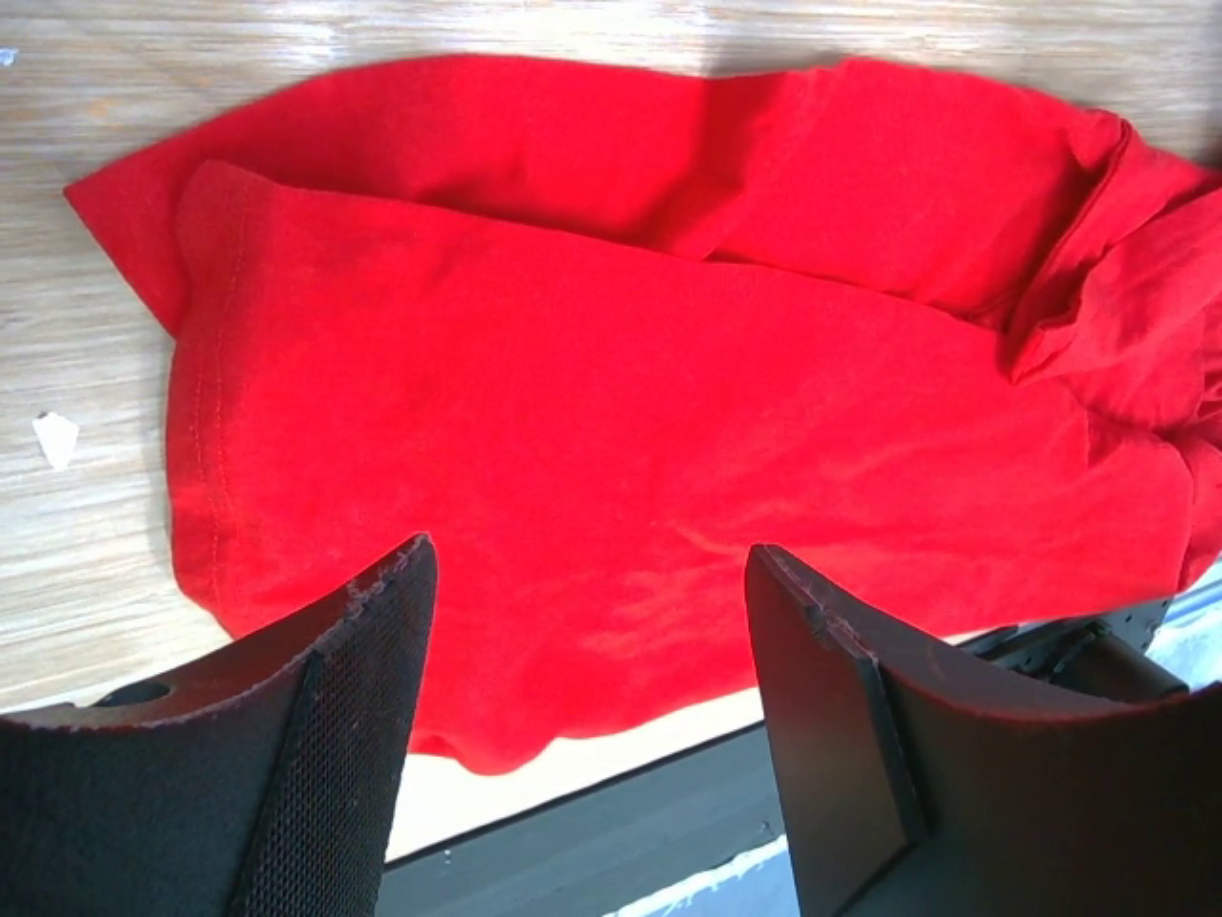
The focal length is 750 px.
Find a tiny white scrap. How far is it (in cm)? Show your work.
Pixel: (56, 440)
Endpoints: (48, 412), (70, 463)
Span in the image = √((70 − 48)² + (463 − 412)²) = 56 px
Actual span ≈ 1.4 cm
Distance from the camera = focal length × actual span / span in the image = 750 × 1.4 / 56 = 18.8 cm
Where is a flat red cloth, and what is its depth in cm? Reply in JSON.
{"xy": [631, 383], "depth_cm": 24.7}
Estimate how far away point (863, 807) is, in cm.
8.5
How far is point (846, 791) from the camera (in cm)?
9.1
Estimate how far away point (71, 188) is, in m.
0.17
